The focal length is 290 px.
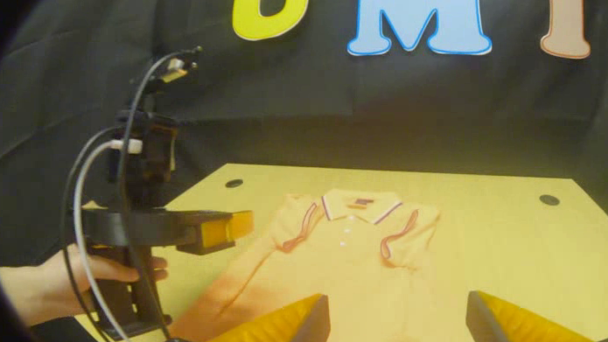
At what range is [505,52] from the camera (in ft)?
1.587

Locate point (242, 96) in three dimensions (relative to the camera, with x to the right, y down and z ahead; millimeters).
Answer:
(-201, -254, 829)

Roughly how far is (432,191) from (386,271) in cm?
31.1

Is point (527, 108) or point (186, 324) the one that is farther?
point (527, 108)

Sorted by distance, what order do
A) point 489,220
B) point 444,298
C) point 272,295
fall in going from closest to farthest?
point 444,298
point 272,295
point 489,220

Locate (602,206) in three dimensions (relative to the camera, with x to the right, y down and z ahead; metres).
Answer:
(0.819, 0.111, 0.441)

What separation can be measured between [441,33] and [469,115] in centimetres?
25.0

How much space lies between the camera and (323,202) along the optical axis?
61.3 centimetres

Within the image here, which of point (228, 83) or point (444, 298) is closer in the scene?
point (444, 298)

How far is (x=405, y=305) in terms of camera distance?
32.0 cm

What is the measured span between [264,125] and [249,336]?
2.568 feet

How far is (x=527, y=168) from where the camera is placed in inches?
23.08

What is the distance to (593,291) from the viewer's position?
8.21 inches

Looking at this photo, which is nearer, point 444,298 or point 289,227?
point 444,298

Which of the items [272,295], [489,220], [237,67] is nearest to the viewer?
[272,295]

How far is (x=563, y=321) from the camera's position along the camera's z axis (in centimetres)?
19.6

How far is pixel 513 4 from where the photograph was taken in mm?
410

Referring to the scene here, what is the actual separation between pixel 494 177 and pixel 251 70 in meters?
0.781

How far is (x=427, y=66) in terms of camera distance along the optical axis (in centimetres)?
58.7

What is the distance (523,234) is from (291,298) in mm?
436

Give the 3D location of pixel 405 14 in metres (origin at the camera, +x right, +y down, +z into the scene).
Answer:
(0.208, -0.437, 0.549)

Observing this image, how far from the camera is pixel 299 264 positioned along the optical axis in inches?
17.34

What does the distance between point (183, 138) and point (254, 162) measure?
1.113ft
